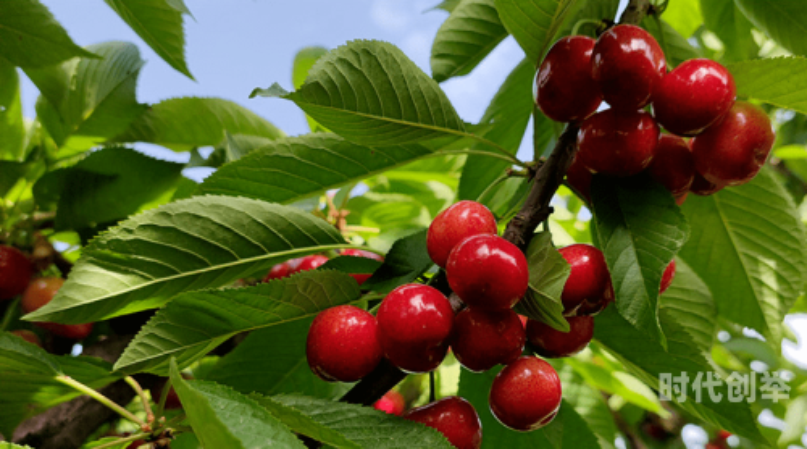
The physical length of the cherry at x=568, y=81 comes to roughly 2.4 cm.
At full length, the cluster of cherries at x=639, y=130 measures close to 6.6 cm.
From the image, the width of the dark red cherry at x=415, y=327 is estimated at 2.2 cm.
